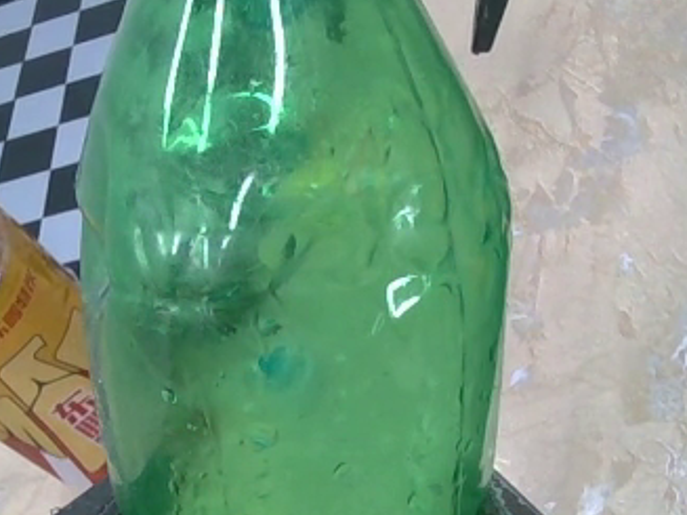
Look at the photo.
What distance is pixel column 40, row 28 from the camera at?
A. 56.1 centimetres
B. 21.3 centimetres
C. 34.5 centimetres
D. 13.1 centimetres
A

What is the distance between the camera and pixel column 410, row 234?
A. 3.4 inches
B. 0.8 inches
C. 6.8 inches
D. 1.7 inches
A

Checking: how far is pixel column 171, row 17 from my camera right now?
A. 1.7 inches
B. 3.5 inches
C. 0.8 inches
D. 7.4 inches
B

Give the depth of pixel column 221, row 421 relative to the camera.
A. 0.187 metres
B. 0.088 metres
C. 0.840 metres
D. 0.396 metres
B

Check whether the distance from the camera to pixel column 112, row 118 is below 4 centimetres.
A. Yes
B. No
B

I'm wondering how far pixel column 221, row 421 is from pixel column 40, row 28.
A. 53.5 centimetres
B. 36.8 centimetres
A

